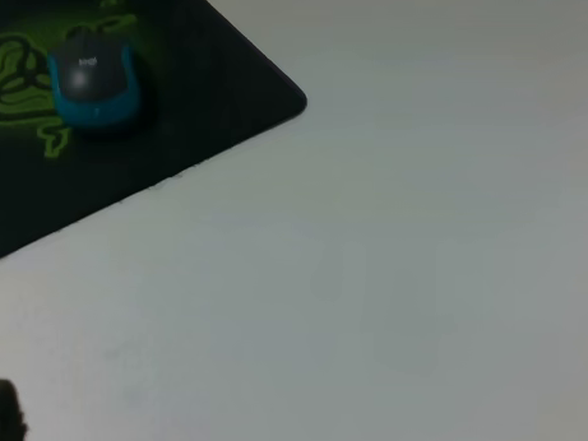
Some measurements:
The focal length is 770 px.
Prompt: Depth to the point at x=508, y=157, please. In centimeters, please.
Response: The point at x=508, y=157 sits about 50.0 centimeters away.

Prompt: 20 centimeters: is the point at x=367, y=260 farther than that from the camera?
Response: yep

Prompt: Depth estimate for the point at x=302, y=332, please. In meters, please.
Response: It's about 0.418 meters away.

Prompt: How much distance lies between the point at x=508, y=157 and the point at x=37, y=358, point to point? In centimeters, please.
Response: Looks like 30.8 centimeters.

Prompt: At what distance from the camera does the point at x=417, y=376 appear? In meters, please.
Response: Looks like 0.400 meters.

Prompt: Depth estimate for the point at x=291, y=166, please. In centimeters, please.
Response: Roughly 49.9 centimeters from the viewpoint.

